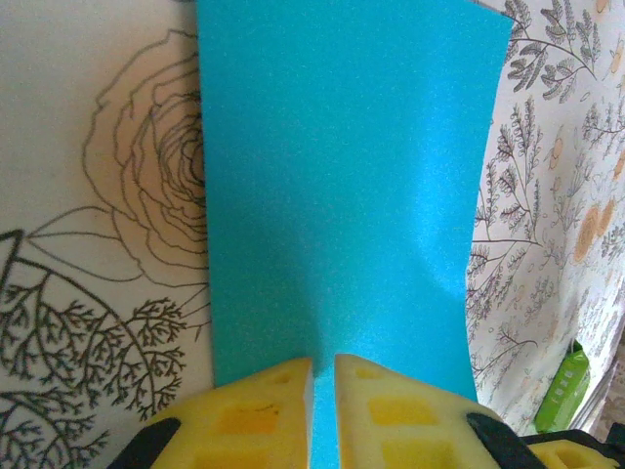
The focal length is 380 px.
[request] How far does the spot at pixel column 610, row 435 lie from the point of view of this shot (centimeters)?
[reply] 17.2 centimeters
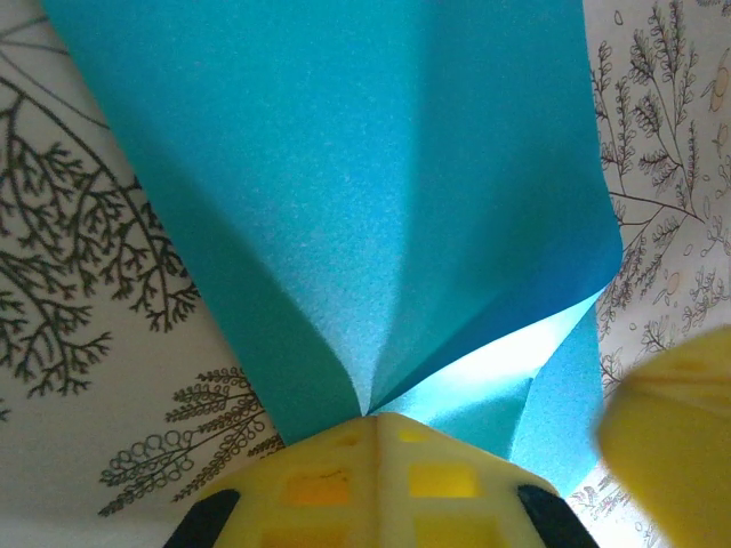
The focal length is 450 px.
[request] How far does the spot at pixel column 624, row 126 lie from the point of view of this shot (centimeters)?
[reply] 12.0 centimeters
